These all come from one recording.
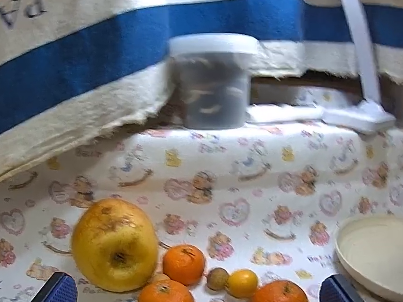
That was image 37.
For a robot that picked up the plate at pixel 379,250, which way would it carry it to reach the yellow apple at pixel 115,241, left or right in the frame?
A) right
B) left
B) left
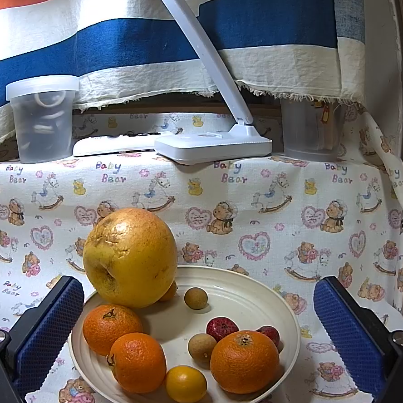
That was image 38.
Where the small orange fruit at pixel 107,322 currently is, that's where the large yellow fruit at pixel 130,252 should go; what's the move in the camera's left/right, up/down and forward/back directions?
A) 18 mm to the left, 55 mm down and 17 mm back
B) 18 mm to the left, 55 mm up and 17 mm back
A) 18 mm to the left, 55 mm down and 17 mm back
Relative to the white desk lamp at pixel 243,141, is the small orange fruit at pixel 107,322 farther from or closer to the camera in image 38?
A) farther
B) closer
B) closer
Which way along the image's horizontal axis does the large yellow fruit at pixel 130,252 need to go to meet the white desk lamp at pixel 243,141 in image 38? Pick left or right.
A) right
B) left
A) right
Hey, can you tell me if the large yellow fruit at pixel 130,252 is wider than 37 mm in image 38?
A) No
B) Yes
B) Yes
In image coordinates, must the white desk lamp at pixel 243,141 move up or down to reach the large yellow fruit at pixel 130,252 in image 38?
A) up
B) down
B) down
